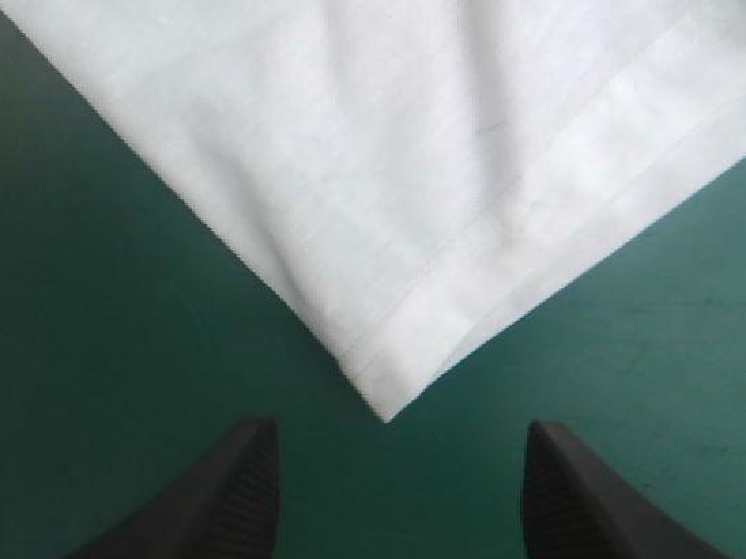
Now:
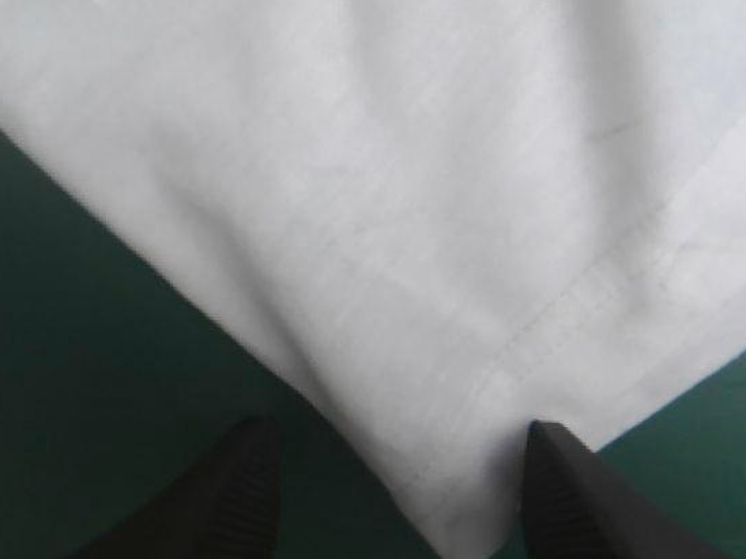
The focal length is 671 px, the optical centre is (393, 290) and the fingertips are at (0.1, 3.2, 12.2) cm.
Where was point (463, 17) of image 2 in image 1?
[400, 49]
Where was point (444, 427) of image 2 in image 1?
[375, 315]
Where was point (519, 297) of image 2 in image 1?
[431, 234]
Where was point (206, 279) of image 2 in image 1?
[220, 206]
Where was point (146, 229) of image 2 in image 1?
[182, 170]
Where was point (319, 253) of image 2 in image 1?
[298, 191]
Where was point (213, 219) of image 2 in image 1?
[228, 165]
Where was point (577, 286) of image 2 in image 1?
[469, 229]
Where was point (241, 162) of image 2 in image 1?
[250, 128]
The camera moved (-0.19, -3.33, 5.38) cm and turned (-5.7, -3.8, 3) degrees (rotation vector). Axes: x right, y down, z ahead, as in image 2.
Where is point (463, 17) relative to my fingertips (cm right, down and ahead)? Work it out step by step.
Same point in image 1: (400, 49)
Lens distortion: small
With the camera's turn undone = (400, 49) rotated by (5.7, 3.8, -3) degrees = (431, -31)
Parallax in y = -31 - 17 = -48 px
Pixels from centre = -31 - 290 = -321 px
Depth = (focal length · move down - pixels from centre · move ahead) / parallax = (671 · (-3.33) - (-321) · 5.38) / (-48) = (-2234.43 - (-1726.98)) / (-48) = -507.45 / (-48) = 10.6 cm
Right of the camera = (x - centre x) · depth / focal length = (463 - 393) · 10.6 / 671 = 1.1 cm
Down from the camera = (y - centre y) · depth / focal length = (17 - 290) · 10.6 / 671 = -4.3 cm
Offset = (right, down, depth) - fingertips = (1.1, -4.3, 10.6) - (0.1, 3.2, 12.2) = (1.0, -7.5, -1.6) cm
Is that point where the fingertips would close? no
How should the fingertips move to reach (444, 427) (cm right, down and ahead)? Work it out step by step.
Same point in image 1: (375, 315)
Lens distortion: small
With the camera's turn undone = (375, 315) rotated by (5.7, 3.8, -3) degrees = (419, 248)
Parallax in y = 248 - 427 = -179 px
Pixels from centre = 248 - 290 = -42 px
Depth = (focal length · move down - pixels from centre · move ahead) / parallax = (671 · (-3.33) - (-42) · 5.38) / (-179) = (-2234.43 - (-225.96)) / (-179) = -2008.47 / (-179) = 11.2 cm
Right of the camera = (x - centre x) · depth / focal length = (444 - 393) · 11.2 / 671 = 0.9 cm
Down from the camera = (y - centre y) · depth / focal length = (427 - 290) · 11.2 / 671 = 2.3 cm
Offset = (right, down, depth) - fingertips = (0.9, 2.3, 11.2) - (0.1, 3.2, 12.2) = (0.8, -0.9, -1.0) cm
Is that point where the fingertips would close? maybe
